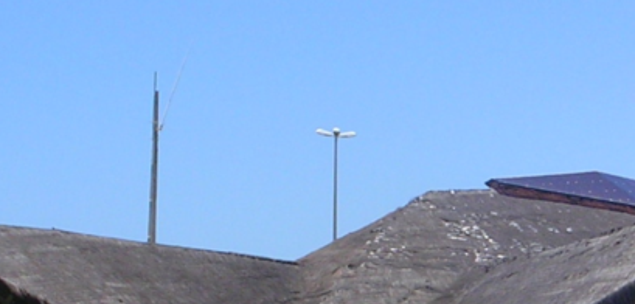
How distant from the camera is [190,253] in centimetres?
4579

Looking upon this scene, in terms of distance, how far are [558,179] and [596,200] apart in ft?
11.5

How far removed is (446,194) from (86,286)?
627 inches

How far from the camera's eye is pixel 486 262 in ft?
154

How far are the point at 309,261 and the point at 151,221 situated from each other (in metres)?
16.2

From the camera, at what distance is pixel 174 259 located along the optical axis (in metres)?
44.5

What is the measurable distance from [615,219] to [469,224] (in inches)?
244

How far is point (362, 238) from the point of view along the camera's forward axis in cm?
4907

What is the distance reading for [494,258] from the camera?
47.2 meters

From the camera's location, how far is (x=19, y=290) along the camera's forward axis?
3713 centimetres

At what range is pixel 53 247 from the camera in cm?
4110

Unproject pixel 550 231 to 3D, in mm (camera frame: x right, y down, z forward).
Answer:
(6889, 2377, 50368)

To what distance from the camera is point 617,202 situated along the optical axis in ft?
183

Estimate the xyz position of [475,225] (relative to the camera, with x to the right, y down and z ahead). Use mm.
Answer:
(4609, 2156, 49743)

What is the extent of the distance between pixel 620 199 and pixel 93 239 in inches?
803

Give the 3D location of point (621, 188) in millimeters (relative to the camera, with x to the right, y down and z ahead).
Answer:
(10460, 1265, 58297)

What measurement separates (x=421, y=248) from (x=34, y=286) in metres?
13.3

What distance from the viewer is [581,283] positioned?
35.9 meters
